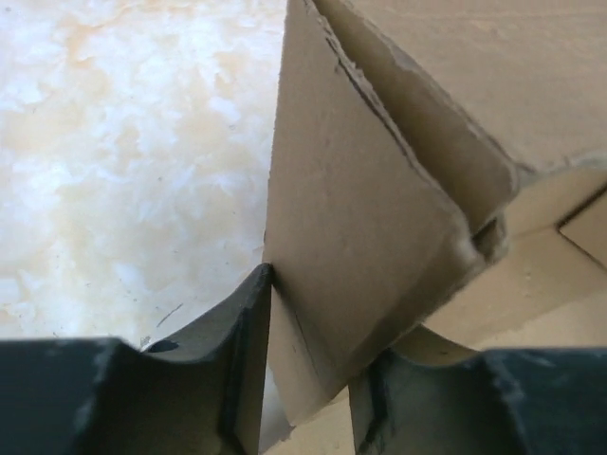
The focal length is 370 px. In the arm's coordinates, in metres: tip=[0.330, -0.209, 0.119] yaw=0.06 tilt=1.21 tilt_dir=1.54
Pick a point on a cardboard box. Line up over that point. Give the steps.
Cardboard box: at (441, 133)
Where the gripper would land: (310, 275)
Error right in the picture ≈ 0.000 m
Error up in the picture ≈ 0.002 m
Picture right, in the arm's axes = (cos(yaw), sin(yaw)) = (cos(0.06), sin(0.06)) = (0.998, 0.060)
Picture up, in the arm's axes = (-sin(yaw), cos(yaw)) = (-0.060, 0.998)
Move = error right × picture right + error up × picture up = 0.000 × (0.998, 0.060) + 0.002 × (-0.060, 0.998) = (0.000, 0.002) m
Target = tip + move = (0.330, -0.209) + (0.000, 0.002) = (0.330, -0.207) m
Length of the move = √(0.000² + 0.002²) = 0.002 m
Lined up before the move (within 0.02 m)? 0.002 < 0.02, so yes
